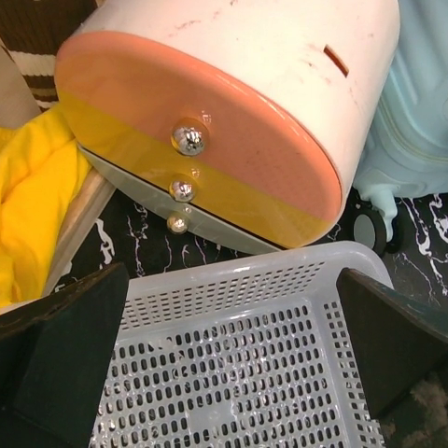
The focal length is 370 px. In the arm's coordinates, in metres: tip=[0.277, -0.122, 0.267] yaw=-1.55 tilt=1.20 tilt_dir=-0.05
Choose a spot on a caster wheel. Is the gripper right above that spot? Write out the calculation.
Caster wheel: pixel (370, 232)
Where the gripper would land: (194, 319)
Offset right in the picture ~ 0.195 m
Offset up in the picture ~ 0.100 m
Picture right, in the arm's axes = (cos(yaw), sin(yaw)) = (cos(-1.55), sin(-1.55)) = (0.021, -1.000)
Picture up, in the arm's axes = (-sin(yaw), cos(yaw)) = (1.000, 0.021)
Move = offset right * picture right + offset up * picture up = 0.195 * (0.021, -1.000) + 0.100 * (1.000, 0.021) = (0.104, -0.193) m
New position = tip + move = (0.277, -0.122) + (0.104, -0.193) = (0.381, -0.315) m
Distance to move = sqrt(0.104**2 + (-0.193)**2) = 0.219 m
Lined up (within 0.02 m)? 0.219 >= 0.02, so no
